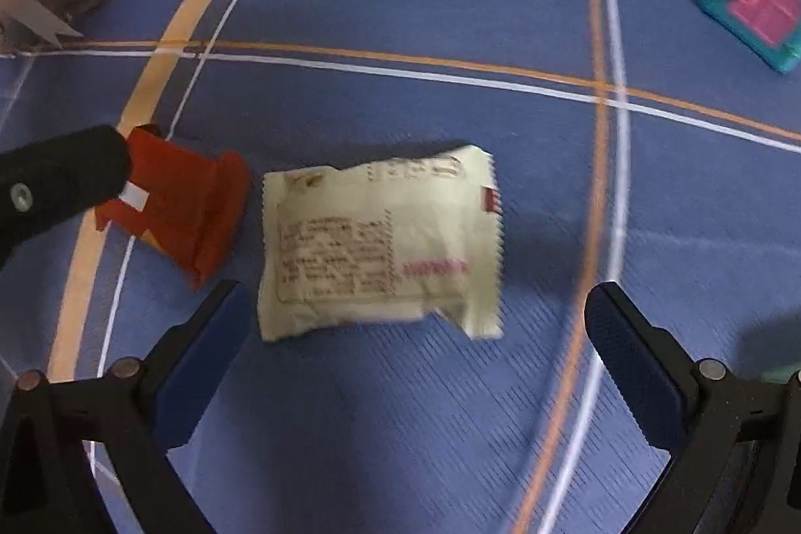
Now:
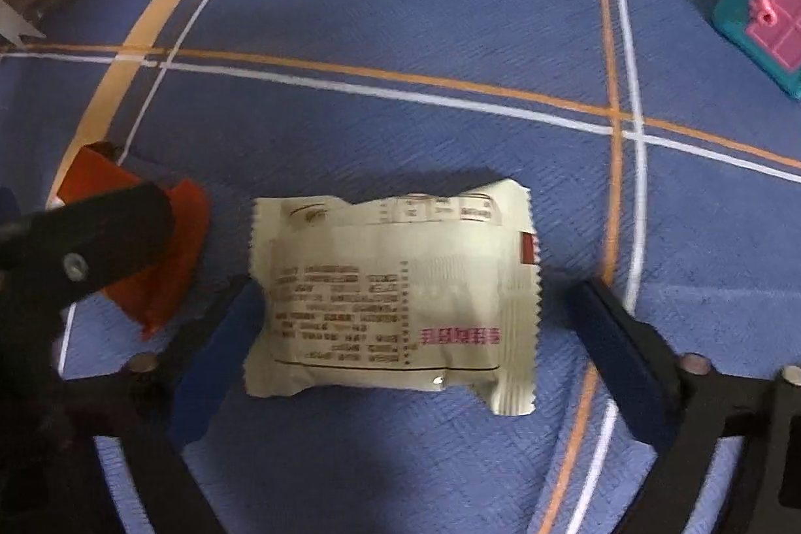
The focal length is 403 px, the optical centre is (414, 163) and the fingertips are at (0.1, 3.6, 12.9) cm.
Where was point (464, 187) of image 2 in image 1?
[440, 150]
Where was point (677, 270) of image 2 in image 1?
[655, 220]
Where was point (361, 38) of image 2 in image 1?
[371, 26]
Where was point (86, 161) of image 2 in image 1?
[139, 140]
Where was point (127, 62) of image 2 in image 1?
[167, 54]
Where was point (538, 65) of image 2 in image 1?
[530, 45]
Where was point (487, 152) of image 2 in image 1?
[484, 120]
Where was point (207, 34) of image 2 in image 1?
[238, 27]
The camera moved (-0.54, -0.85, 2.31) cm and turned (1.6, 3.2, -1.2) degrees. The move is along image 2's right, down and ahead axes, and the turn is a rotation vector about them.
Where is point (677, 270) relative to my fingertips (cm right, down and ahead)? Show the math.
In image 1: (655, 220)
Lens distortion: too large to triangulate
Estimated depth ≈ 11.0 cm
Right of the camera ≈ 8.8 cm
Down from the camera ≈ 3.6 cm
Offset = (right, down, depth) - fingertips = (8.8, 3.6, 11.0) - (0.1, 3.6, 12.9) = (8.7, 0.0, -1.9) cm
Between the fingers? no
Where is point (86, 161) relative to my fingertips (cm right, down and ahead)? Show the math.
In image 1: (139, 140)
Lens distortion: too large to triangulate
Estimated depth ≈ 11.2 cm
Right of the camera ≈ -12.1 cm
Down from the camera ≈ -0.1 cm
Offset = (right, down, depth) - fingertips = (-12.1, -0.1, 11.2) - (0.1, 3.6, 12.9) = (-12.2, -3.7, -1.7) cm
Between the fingers? no
